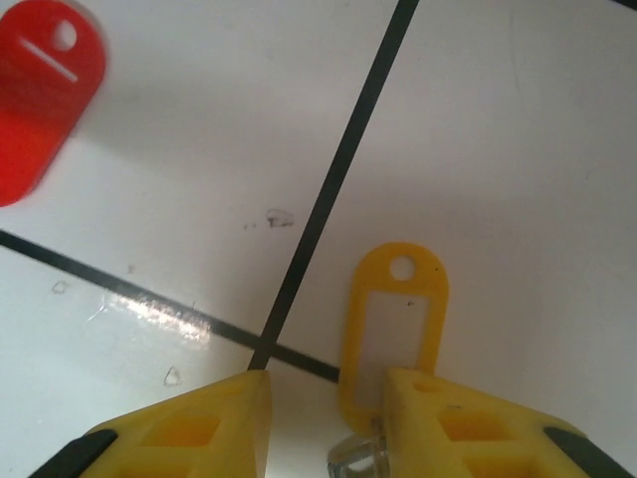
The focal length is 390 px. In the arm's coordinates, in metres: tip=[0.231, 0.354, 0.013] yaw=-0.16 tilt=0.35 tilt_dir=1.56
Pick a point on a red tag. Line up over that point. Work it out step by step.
Red tag: pixel (52, 50)
Spot straight below the gripper: (327, 383)
Offset right in the image: about -0.057 m
Offset up in the image: about 0.078 m
Image right, in the arm's axes = (cos(yaw), sin(yaw)) = (cos(-0.16), sin(-0.16)) = (0.987, -0.159)
Image up, in the arm's axes = (-sin(yaw), cos(yaw)) = (0.159, 0.987)
Move = offset right * image right + offset up * image up = -0.057 * (0.987, -0.159) + 0.078 * (0.159, 0.987) = (-0.044, 0.086) m
Goal = tip + move = (0.231, 0.354) + (-0.044, 0.086) = (0.187, 0.440) m
Length of the move = sqrt((-0.044)^2 + 0.086^2) = 0.097 m
Lined up to begin with (within 0.02 m)? 0.097 >= 0.02, so no
